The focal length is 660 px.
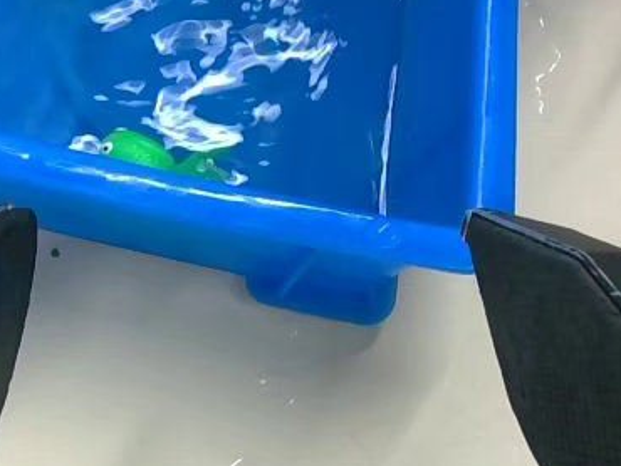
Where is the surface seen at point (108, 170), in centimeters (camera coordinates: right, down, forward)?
(-4.2, -1.3, 13.1)

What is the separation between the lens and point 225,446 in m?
0.191

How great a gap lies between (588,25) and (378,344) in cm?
16.0

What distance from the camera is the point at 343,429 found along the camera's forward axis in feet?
0.648

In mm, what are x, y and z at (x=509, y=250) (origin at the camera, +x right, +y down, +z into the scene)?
(25, 2, 89)

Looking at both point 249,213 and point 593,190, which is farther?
point 593,190

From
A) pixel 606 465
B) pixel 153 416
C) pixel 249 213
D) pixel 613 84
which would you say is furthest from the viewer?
pixel 613 84

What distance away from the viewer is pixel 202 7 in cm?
21.4

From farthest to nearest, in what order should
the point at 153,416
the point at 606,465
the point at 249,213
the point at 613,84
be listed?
the point at 613,84 > the point at 153,416 > the point at 249,213 > the point at 606,465

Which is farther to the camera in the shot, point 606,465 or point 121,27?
point 121,27

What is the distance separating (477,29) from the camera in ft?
0.535

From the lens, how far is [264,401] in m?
0.195

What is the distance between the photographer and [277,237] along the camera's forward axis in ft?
0.444

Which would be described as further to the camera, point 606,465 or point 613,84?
point 613,84

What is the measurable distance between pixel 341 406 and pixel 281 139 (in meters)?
0.082

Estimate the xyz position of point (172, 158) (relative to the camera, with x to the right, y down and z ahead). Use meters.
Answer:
(-0.042, -0.022, 0.195)

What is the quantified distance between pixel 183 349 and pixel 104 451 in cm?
3.6

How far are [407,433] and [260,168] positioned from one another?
0.292ft

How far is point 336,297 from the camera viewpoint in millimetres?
195

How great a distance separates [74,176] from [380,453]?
0.121 meters

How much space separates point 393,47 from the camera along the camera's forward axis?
0.735 ft

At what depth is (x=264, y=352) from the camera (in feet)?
0.650

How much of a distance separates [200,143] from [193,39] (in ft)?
0.122
